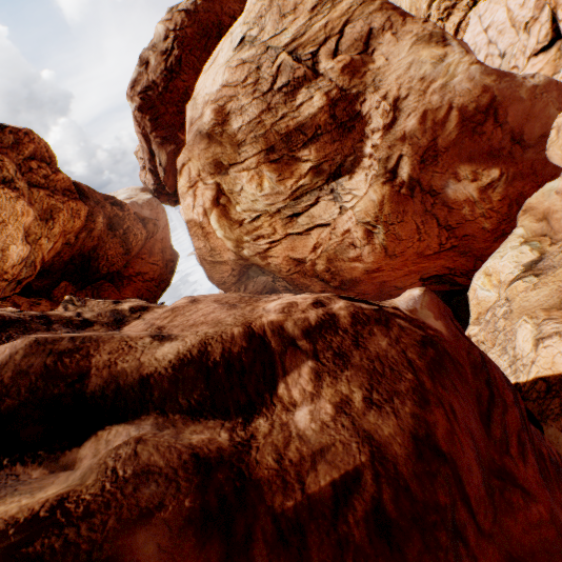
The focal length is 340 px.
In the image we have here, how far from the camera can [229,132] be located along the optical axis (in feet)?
82.0

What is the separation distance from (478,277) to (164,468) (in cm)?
1953

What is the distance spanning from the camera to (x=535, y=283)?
14.6 m

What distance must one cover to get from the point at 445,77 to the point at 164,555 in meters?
25.3

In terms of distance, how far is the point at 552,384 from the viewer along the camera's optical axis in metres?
10.5

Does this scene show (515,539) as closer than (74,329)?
Yes

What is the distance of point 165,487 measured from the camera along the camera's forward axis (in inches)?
136

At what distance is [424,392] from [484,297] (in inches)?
617

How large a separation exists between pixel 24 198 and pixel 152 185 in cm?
2803

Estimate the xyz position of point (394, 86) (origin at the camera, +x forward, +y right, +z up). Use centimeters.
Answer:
(2202, 704, 1217)

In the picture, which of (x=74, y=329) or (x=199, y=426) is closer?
(x=199, y=426)

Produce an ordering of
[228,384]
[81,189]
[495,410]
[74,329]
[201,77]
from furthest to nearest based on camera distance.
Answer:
[81,189] > [201,77] > [74,329] > [495,410] > [228,384]

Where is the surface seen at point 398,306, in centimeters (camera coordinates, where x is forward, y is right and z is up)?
(720, 245, -55)

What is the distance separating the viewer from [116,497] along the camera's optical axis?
10.6 ft

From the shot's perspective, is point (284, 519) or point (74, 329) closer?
point (284, 519)

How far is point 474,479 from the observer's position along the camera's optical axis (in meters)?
5.15

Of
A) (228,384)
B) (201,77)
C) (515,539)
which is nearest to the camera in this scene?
(228,384)

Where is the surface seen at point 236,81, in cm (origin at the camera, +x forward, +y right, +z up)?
(2456, -328, 1428)

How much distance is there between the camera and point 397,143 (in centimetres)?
2192

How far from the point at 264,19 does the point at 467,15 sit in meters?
46.1

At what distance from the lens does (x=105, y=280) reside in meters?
38.1

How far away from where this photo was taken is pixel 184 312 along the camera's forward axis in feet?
24.4

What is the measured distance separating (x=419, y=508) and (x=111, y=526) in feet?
11.4
